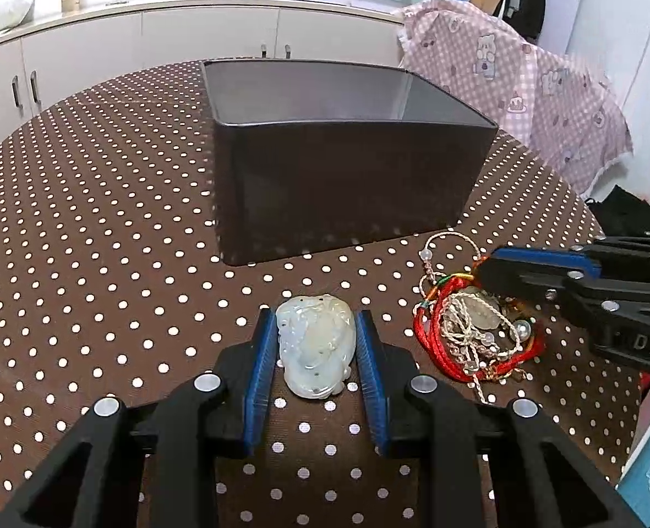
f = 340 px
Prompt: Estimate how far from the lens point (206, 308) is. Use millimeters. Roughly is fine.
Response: 131 millimetres

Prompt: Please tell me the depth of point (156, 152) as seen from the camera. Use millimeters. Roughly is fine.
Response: 203 millimetres

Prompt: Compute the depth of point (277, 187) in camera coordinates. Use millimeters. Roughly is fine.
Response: 127 millimetres

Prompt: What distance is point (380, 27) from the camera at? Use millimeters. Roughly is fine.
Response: 843 millimetres

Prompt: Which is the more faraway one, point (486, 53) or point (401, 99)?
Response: Point (486, 53)

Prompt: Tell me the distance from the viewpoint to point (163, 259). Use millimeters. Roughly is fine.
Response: 143 millimetres

